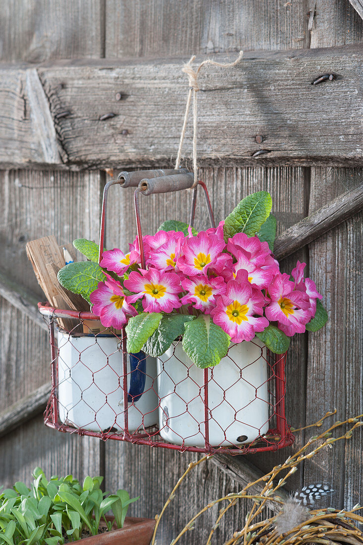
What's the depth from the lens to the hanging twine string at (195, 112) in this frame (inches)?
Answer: 28 in from the camera.
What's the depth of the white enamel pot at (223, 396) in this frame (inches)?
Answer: 25 in from the camera.
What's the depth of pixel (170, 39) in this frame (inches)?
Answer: 31 in from the camera.
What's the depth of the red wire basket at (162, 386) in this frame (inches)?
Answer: 26 in from the camera.
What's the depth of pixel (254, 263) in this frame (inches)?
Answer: 25 in from the camera.
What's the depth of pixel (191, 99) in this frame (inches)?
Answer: 30 in from the camera.
